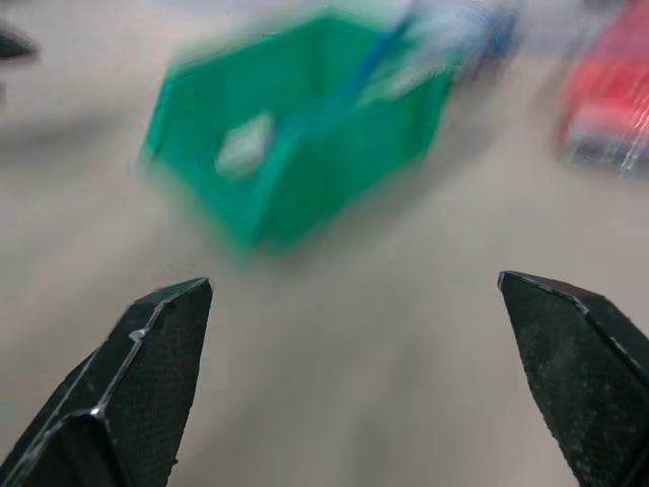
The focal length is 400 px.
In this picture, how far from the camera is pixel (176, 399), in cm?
7.7
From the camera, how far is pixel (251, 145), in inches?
10.2
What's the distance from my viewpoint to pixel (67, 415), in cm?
5.6
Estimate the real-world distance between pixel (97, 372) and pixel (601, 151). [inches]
11.0
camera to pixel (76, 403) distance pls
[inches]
2.2
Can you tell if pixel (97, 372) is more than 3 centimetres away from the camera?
yes
